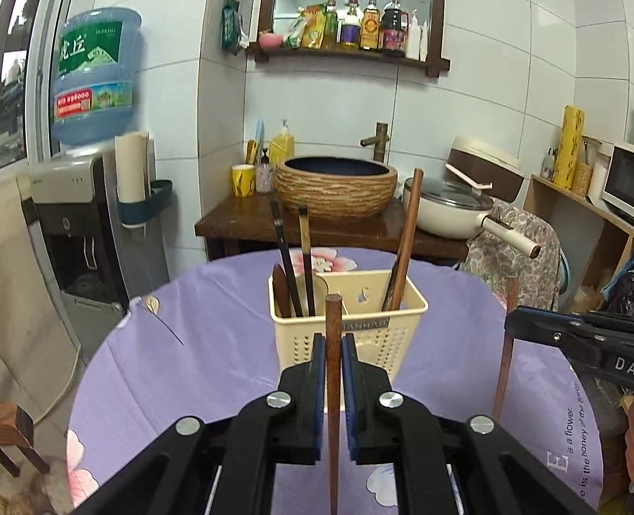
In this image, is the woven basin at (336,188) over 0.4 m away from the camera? yes
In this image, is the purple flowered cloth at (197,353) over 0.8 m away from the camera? no
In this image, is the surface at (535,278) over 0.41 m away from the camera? yes
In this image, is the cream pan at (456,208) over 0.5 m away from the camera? yes
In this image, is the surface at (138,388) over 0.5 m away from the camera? no
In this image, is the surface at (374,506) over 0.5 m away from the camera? no
